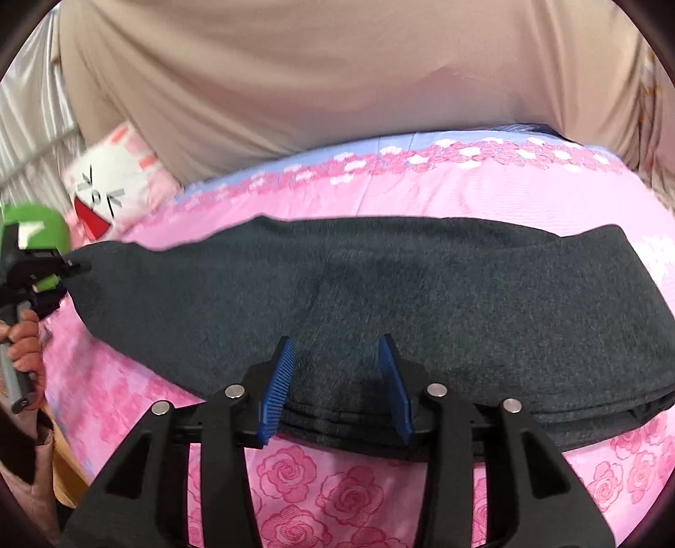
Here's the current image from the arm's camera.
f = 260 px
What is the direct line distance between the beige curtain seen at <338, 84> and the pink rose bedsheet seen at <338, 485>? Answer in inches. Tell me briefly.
roughly 21.0 inches
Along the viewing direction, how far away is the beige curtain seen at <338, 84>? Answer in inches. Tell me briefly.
15.0 inches or so.
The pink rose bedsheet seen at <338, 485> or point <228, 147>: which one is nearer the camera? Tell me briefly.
The nearer one is the pink rose bedsheet seen at <338, 485>.
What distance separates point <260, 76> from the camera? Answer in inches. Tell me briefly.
Depth: 15.0 inches.
